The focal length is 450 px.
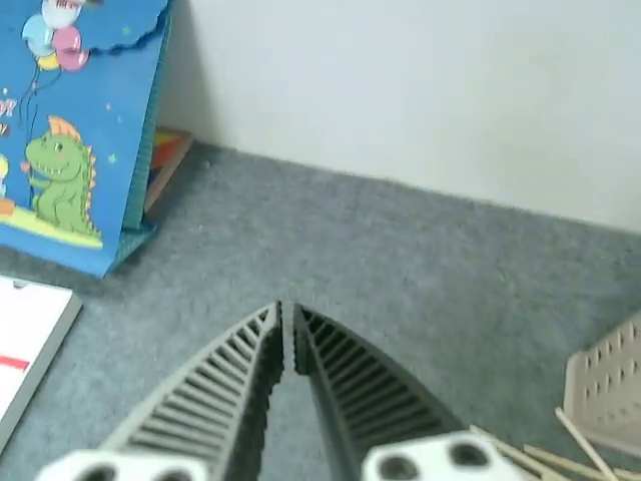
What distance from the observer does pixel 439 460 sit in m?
0.071

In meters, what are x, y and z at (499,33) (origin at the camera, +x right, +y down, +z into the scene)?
(0.130, -0.150, 0.327)

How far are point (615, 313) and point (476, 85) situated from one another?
0.243 m

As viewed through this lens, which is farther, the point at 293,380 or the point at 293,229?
the point at 293,229

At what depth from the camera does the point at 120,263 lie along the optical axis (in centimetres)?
44.1

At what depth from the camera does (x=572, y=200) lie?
43.9 centimetres

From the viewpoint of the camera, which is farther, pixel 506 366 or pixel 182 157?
pixel 182 157

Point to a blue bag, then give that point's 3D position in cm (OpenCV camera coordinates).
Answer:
(79, 131), at (-22.7, -10.5, 43.1)

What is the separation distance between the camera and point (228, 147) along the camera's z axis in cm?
52.4

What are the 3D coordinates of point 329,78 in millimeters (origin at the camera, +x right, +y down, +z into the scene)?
(9, -145, 402)

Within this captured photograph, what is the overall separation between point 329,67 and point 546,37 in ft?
0.552

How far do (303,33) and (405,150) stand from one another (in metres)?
0.145

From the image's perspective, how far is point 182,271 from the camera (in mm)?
436

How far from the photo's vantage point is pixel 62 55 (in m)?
0.432

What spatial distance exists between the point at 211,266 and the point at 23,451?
0.207m

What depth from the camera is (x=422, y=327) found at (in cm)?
40.3

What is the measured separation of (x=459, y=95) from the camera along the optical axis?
0.376 metres
